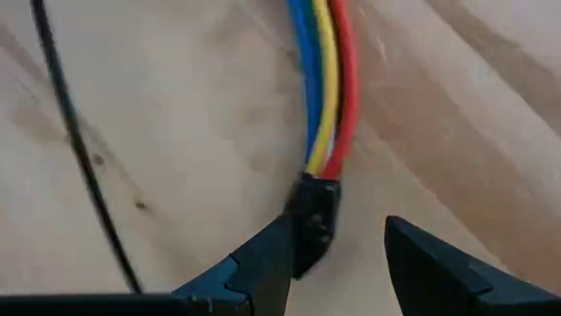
<question>How much should the hand move in the plane perpendicular to the gripper's axis to point right at the small black connector block located at column 314, row 219? [cm] Reply in plain English.</question>
<answer>1.0 cm to the left and 0.2 cm up in the tool frame.</answer>
